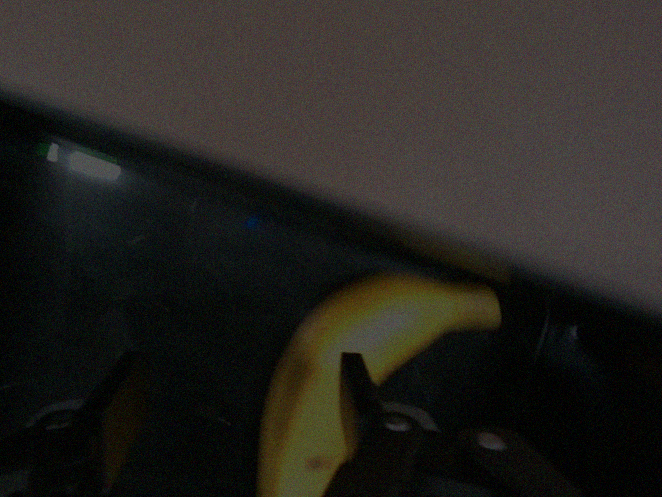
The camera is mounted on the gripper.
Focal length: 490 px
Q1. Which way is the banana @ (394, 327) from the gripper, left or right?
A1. Right

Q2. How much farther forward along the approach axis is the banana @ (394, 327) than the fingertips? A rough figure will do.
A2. 5 cm

